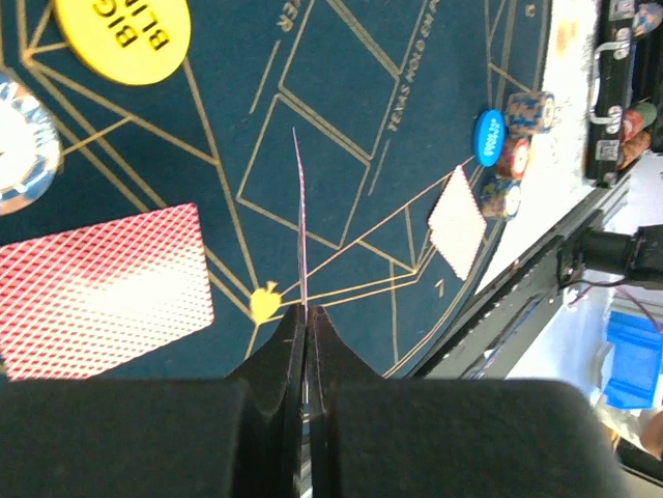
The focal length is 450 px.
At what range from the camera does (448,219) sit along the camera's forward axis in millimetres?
385

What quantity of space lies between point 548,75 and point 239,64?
427 millimetres

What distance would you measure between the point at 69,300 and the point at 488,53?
37.5 cm

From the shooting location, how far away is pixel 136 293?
0.192 meters

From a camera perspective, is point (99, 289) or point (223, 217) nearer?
point (99, 289)

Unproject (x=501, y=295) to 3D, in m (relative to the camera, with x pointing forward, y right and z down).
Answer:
(0.530, 0.200, 0.054)

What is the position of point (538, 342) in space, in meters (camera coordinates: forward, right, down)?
(0.657, 0.302, 0.137)

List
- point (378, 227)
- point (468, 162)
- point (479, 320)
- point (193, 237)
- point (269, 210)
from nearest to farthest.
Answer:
point (193, 237) < point (269, 210) < point (378, 227) < point (468, 162) < point (479, 320)

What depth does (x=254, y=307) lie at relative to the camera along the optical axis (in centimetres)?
24.5

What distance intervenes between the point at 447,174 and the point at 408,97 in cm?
8.5

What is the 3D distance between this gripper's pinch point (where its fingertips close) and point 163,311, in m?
0.090

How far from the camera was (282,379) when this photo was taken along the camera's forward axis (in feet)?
0.270

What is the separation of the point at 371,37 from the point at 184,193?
15.7 centimetres

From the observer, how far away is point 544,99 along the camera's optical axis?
1.363ft

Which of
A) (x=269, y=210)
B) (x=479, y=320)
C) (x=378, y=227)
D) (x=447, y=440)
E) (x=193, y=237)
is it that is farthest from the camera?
(x=479, y=320)

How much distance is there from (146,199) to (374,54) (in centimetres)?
17.2

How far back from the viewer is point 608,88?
0.617m

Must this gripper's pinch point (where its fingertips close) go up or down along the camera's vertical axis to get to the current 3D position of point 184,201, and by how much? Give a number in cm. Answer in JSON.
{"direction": "up", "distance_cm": 4.2}

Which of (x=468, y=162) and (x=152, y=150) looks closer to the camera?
(x=152, y=150)

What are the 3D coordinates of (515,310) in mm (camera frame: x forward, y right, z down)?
(568, 232, 78)

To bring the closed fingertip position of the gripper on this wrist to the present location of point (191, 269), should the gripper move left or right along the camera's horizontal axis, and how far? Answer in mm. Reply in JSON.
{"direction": "left", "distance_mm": 60}

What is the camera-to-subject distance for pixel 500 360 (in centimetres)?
55.3

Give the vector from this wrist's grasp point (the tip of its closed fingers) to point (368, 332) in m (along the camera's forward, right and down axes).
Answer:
(0.181, 0.034, 0.041)

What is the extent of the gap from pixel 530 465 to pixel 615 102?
2.380 feet

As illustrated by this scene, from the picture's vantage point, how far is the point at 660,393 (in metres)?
1.105

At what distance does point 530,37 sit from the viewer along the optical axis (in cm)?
44.7

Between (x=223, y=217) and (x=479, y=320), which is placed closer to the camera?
(x=223, y=217)
